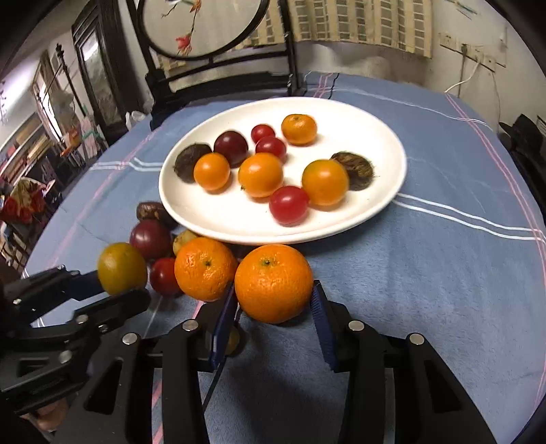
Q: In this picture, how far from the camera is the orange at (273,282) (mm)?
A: 101 mm
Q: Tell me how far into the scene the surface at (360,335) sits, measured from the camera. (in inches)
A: 2.8 in
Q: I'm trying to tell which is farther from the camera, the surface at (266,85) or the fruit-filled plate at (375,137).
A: The surface at (266,85)
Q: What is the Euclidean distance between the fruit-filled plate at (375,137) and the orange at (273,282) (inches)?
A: 8.0 in
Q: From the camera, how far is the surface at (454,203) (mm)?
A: 157 mm
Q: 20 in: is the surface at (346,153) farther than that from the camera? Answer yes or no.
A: No
